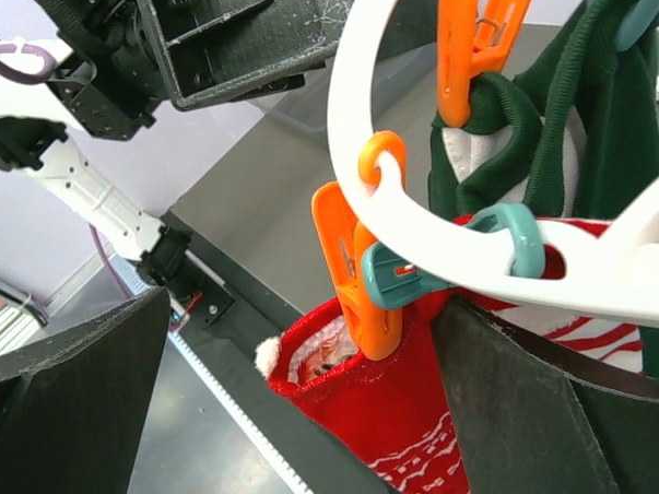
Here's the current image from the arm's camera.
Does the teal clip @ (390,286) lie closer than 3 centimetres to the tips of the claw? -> No
